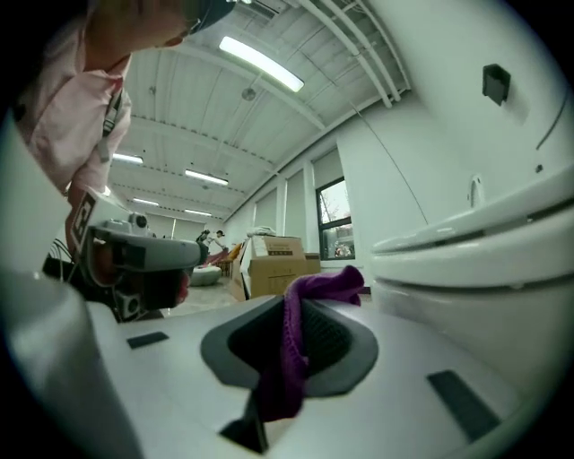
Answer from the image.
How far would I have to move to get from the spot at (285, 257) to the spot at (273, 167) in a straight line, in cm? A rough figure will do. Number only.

289

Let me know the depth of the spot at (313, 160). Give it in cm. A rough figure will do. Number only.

281

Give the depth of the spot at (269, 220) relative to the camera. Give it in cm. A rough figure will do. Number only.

366

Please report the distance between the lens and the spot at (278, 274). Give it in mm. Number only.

1159

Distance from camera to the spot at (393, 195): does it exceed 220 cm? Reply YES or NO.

NO.

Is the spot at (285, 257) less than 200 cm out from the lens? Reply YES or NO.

YES.

